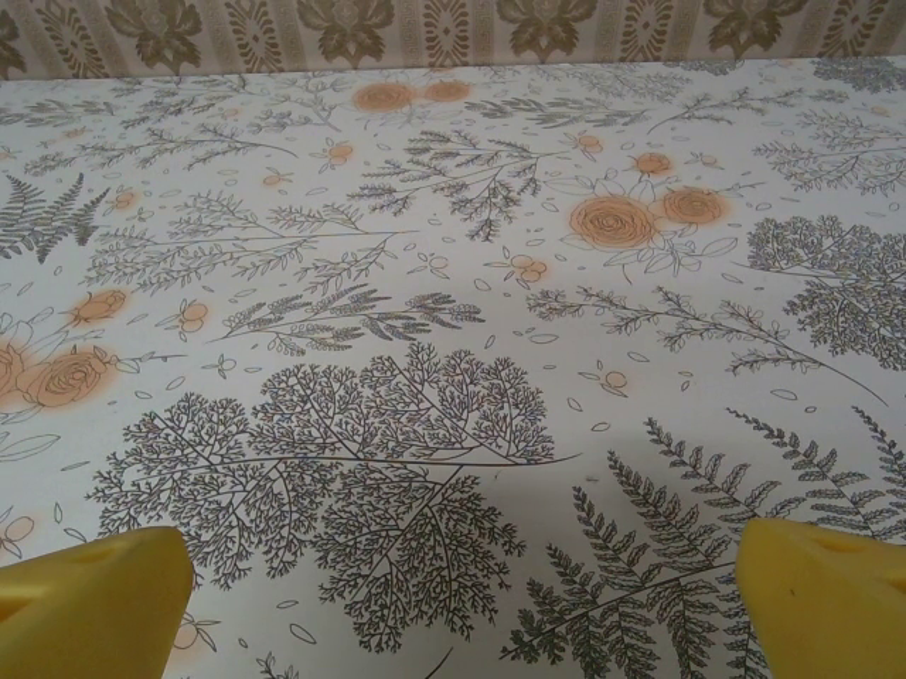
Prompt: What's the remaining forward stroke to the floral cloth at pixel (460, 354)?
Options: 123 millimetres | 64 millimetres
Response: 123 millimetres

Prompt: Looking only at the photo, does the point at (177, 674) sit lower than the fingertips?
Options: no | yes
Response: yes

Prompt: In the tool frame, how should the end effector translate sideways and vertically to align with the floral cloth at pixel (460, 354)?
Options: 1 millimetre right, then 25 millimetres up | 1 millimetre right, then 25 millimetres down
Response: 1 millimetre right, then 25 millimetres down

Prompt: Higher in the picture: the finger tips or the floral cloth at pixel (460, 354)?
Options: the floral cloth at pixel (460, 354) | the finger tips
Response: the floral cloth at pixel (460, 354)

